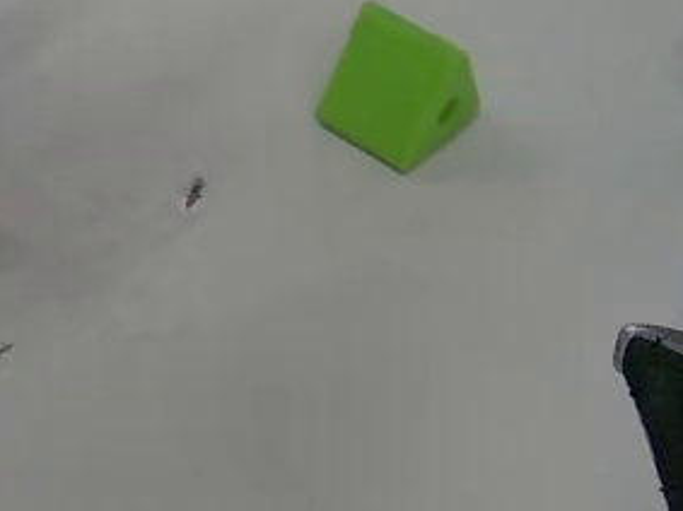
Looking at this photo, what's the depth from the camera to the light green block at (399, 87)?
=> 224 millimetres
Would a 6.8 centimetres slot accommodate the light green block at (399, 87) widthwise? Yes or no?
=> yes
